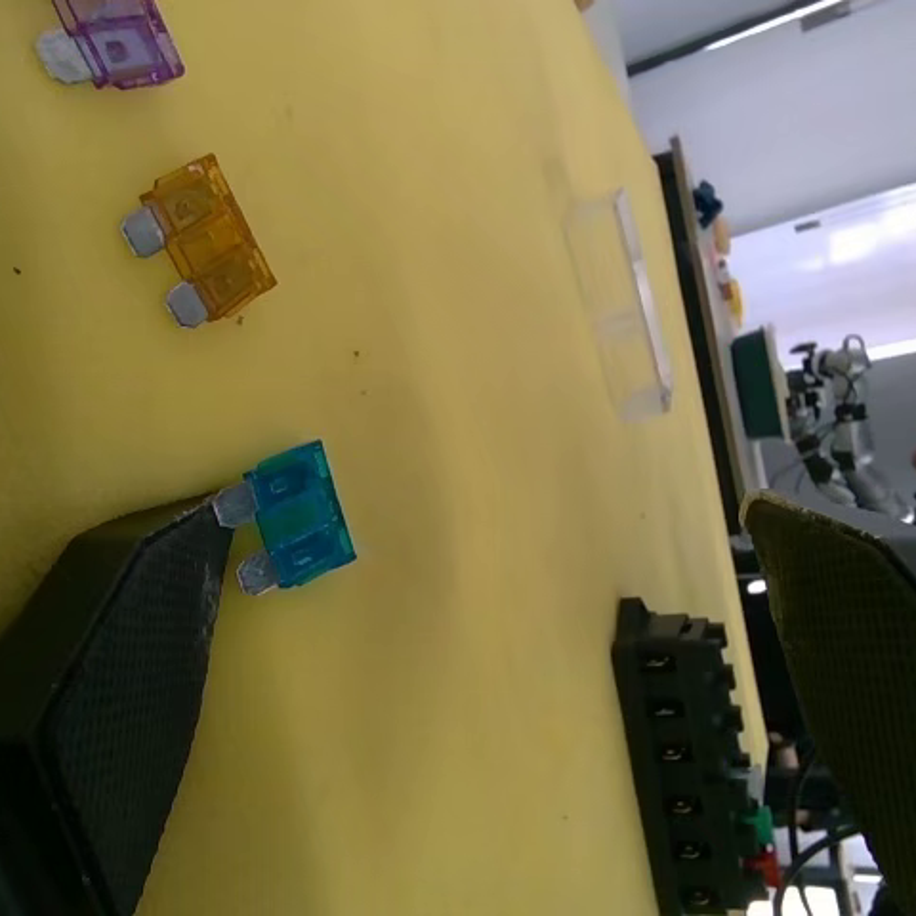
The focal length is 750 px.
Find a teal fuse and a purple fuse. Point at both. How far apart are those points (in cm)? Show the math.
Teal fuse: at (289, 495), depth ≈ 10.0 cm
Purple fuse: at (115, 42), depth ≈ 9.0 cm
Offset across the image ≈ 5.8 cm
Depth offset = 10.0 - 9.0 = 1.0 cm
Total distance = sqrt(offset across the image^2 + depth offset^2) = sqrt(5.8^2 + 1.0^2) = 5.9 cm
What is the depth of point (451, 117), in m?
0.202
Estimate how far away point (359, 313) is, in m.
0.134
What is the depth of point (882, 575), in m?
0.070
